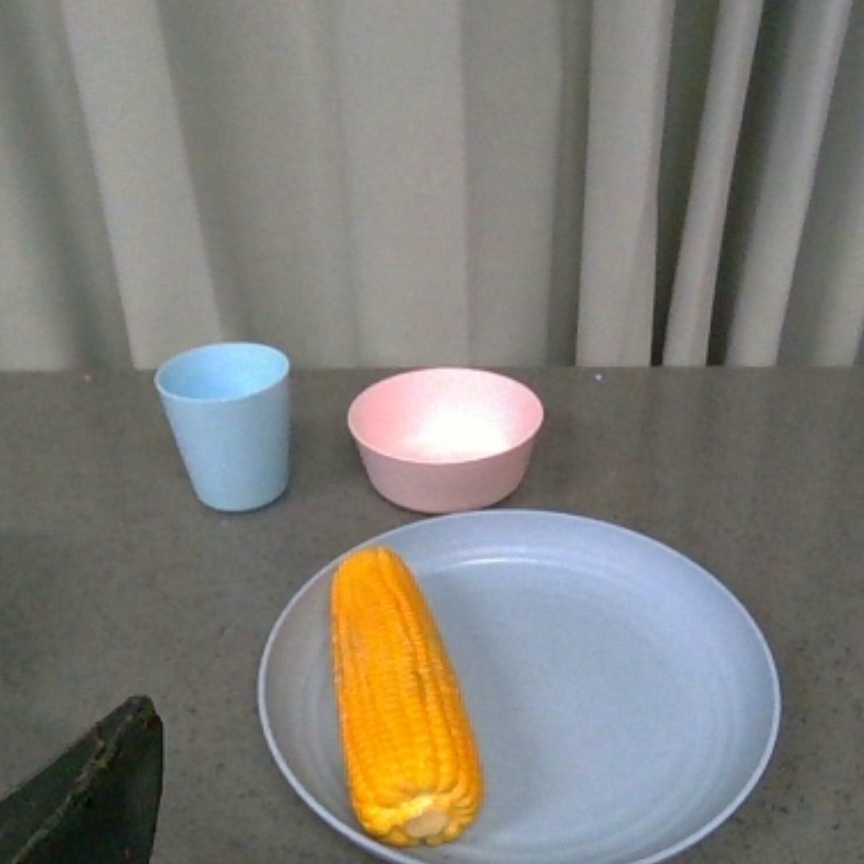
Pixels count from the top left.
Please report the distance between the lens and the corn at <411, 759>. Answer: Roughly 335 mm from the viewpoint.
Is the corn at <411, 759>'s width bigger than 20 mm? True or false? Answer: true
